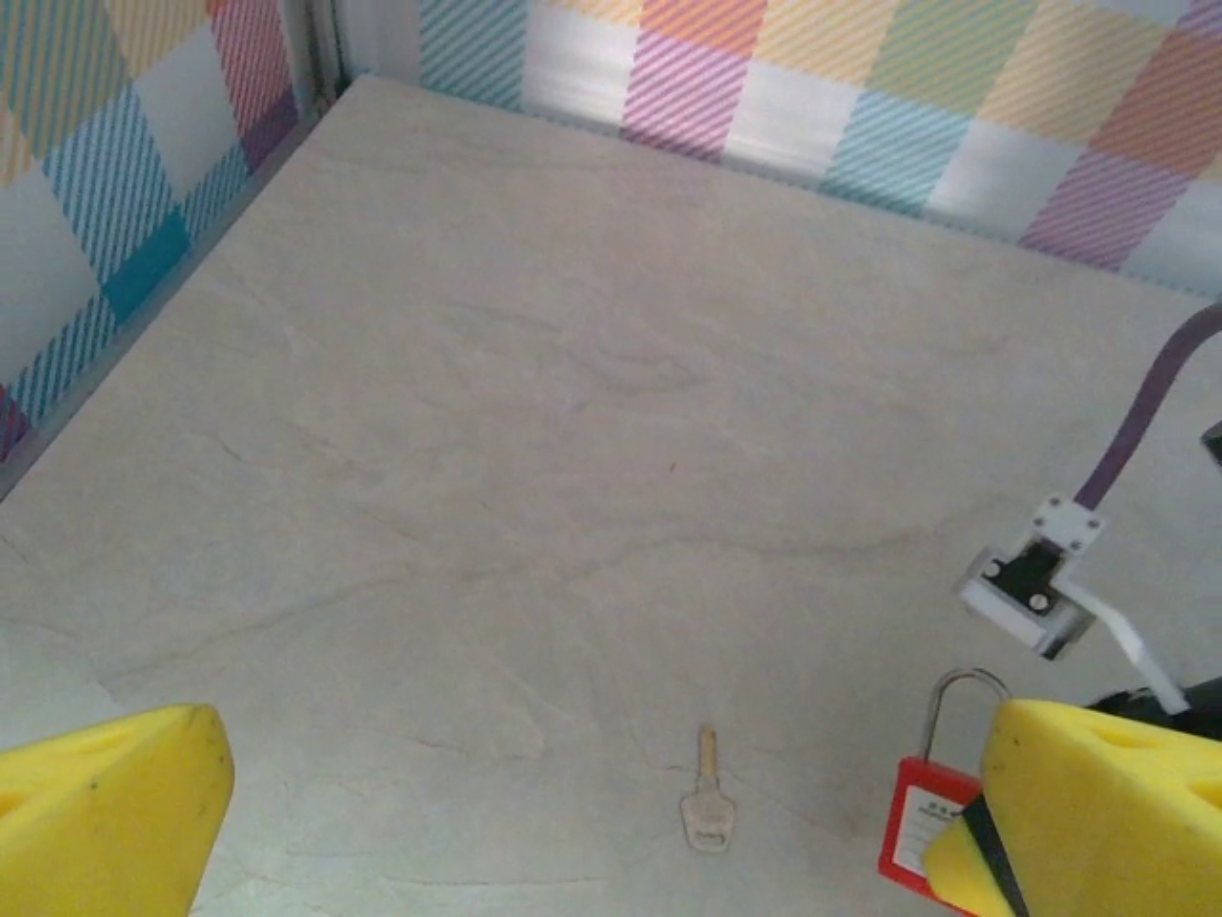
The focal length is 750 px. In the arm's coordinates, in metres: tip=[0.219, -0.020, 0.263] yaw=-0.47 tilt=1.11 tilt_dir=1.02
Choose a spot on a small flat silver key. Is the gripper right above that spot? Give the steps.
Small flat silver key: pixel (707, 812)
Going straight down, the gripper lands: below the image
Gap right in the image ≈ 0.089 m
Gap up in the image ≈ 0.046 m
Image right, in the arm's axes = (cos(yaw), sin(yaw)) = (cos(-0.47), sin(-0.47)) = (0.892, -0.453)
Image up, in the arm's axes = (-sin(yaw), cos(yaw)) = (0.453, 0.892)
Move = gap right · image right + gap up · image up = 0.089 · (0.892, -0.453) + 0.046 · (0.453, 0.892) = (0.100, 0.001) m
Goal = tip + move = (0.219, -0.020) + (0.100, 0.001) = (0.319, -0.019) m
Distance to move = √(0.100² + 0.001²) = 0.100 m
Lined up (within 0.02 m)? 0.100 ≥ 0.02, so no
